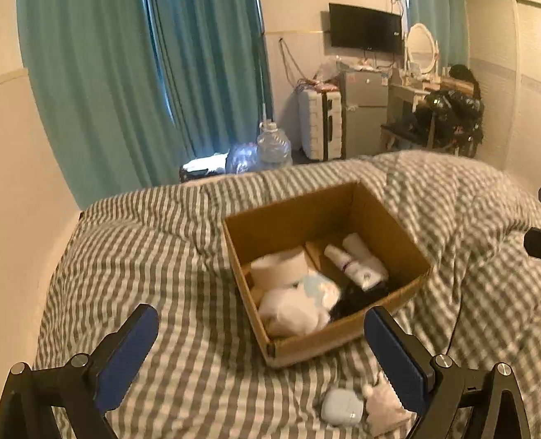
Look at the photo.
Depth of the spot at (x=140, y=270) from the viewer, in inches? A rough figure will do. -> 14 inches
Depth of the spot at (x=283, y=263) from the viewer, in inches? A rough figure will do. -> 13 inches
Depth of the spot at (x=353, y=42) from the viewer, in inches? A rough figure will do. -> 71 inches
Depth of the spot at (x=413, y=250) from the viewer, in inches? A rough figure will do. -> 11 inches
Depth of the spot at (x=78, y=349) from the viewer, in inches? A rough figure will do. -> 9 inches
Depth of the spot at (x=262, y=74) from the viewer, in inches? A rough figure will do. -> 75 inches
